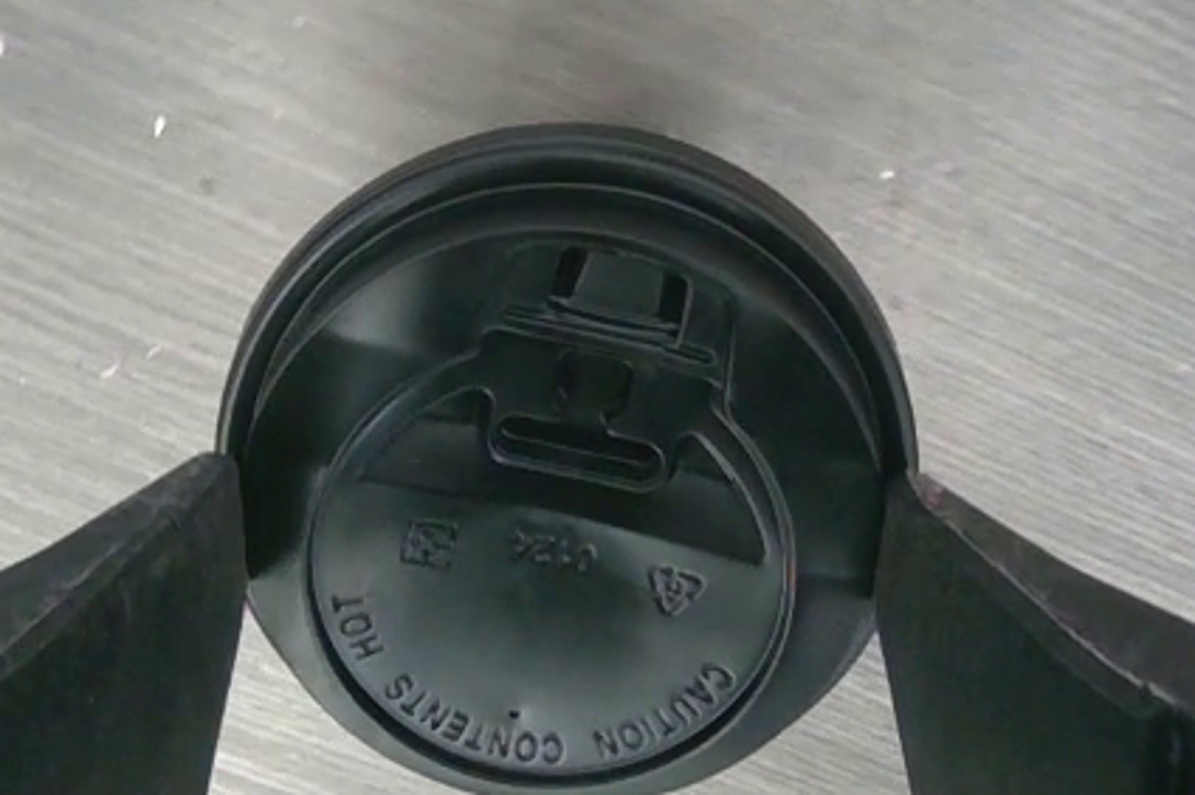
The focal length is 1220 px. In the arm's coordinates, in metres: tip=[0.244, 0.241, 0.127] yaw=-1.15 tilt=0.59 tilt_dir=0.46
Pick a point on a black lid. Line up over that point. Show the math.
Black lid: at (570, 432)
Spot straight below the gripper: (560, 495)
Error right in the image: about 0.001 m
Error up in the image: about 0.010 m
Image right, in the arm's axes = (cos(yaw), sin(yaw)) = (cos(-1.15), sin(-1.15)) = (0.408, -0.913)
Image up, in the arm's axes = (-sin(yaw), cos(yaw)) = (0.913, 0.408)
Move = error right * image right + error up * image up = 0.001 * (0.408, -0.913) + 0.010 * (0.913, 0.408) = (0.010, 0.003) m
Target = tip + move = (0.244, 0.241) + (0.010, 0.003) = (0.254, 0.244) m
Length of the move = sqrt(0.010^2 + 0.003^2) = 0.010 m
Lined up to begin with (within 0.02 m)? 0.010 < 0.02, so yes
